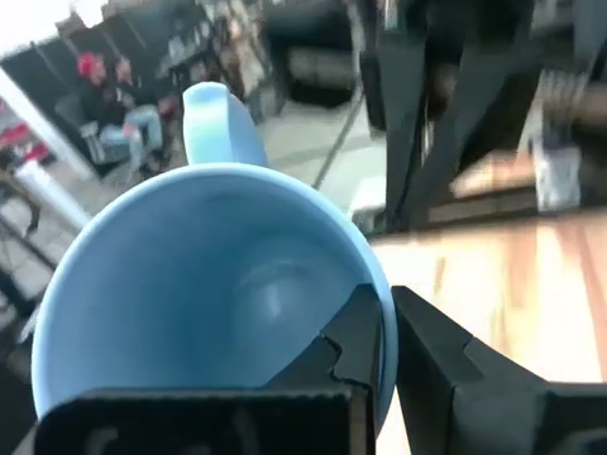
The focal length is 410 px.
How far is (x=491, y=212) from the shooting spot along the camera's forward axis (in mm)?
574

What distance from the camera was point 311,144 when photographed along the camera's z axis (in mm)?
3830

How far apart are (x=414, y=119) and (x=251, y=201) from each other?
0.09 meters

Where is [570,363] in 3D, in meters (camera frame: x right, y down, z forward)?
(0.261, 0.133, 0.371)

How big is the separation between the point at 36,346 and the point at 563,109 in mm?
202

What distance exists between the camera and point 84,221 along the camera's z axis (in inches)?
133.41

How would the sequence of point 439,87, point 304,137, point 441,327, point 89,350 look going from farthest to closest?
point 304,137, point 439,87, point 89,350, point 441,327

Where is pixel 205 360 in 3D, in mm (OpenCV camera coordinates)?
(-33, 45, 142)

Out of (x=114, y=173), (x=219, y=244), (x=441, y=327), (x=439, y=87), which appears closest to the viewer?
(x=441, y=327)

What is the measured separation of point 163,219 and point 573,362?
41.7 cm

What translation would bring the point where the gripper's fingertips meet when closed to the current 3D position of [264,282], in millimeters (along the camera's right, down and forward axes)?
(-35, 0, 43)

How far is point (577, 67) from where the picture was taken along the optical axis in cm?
15.5

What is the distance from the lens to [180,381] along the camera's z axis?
133 mm

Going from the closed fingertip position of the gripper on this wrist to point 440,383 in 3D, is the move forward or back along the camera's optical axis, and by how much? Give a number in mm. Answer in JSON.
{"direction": "back", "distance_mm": 48}

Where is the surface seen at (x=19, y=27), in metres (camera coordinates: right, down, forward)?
(-2.729, -1.940, 4.250)

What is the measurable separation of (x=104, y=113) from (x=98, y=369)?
521.9cm

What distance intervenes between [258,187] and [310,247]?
0.04m

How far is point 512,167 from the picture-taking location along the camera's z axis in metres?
0.64

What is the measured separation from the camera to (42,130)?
175.04 inches

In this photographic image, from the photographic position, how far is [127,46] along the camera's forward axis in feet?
15.09

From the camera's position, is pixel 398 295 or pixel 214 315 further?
pixel 214 315

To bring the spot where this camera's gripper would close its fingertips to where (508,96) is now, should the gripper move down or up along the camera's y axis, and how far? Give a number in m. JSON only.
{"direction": "up", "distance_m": 0.073}

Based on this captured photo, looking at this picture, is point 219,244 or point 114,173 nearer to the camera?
point 219,244

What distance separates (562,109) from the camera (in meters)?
0.17

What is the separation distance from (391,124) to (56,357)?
13.6 cm

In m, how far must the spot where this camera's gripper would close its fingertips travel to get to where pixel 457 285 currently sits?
0.45
